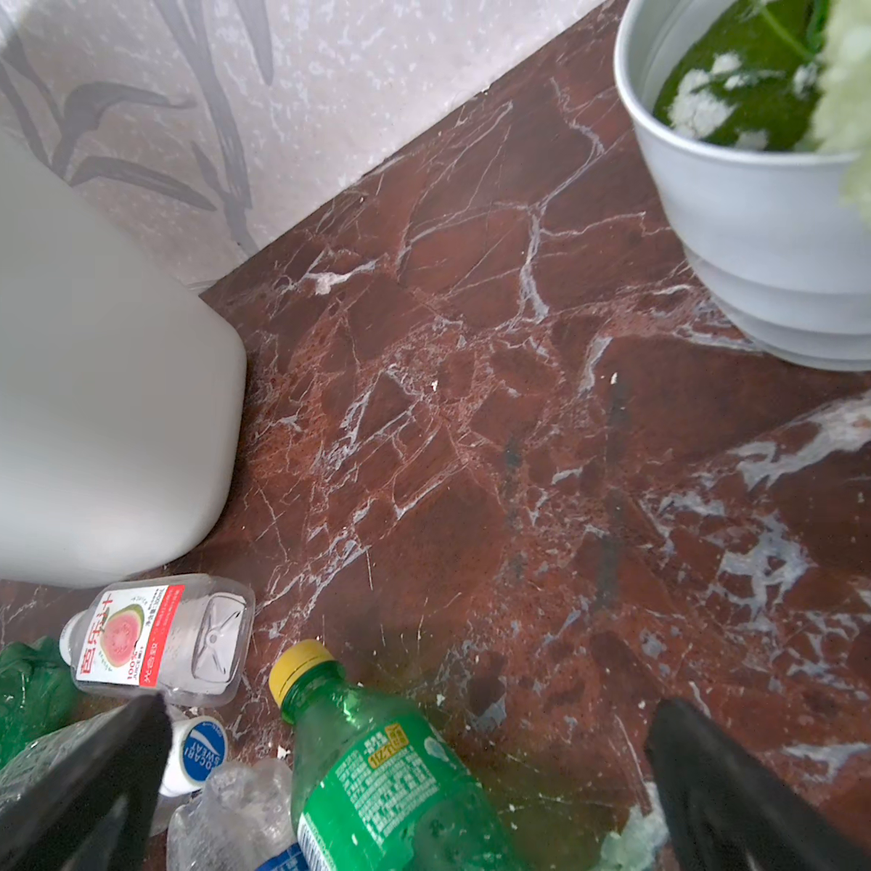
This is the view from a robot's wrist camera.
Does moving the green bottle at (388, 803) leftward, as the camera sees it, eat into the gap between it and the guava-label bottle at (161, 636)?
Answer:
yes
Drag the guava-label bottle at (161, 636) horizontally toward the nearest side edge of the frame. Which of its sides is at the back, left or right?
Answer:
right
To set a block down between the matt white cap at (199, 736) and the green bottle at (388, 803) in the image, which side of the green bottle at (388, 803) should it go on, right or left?
Answer:
left
Suppose a depth sensor read the green bottle at (388, 803) as exactly as far away as the guava-label bottle at (161, 636), and the reading for the guava-label bottle at (161, 636) was accurate. Was the reading for the green bottle at (388, 803) too high or too low?
Answer:
too high
Moving straight from the camera at a steady speed, which of the green bottle at (388, 803) or the guava-label bottle at (161, 636) would be reached sooner?
Answer:
the green bottle
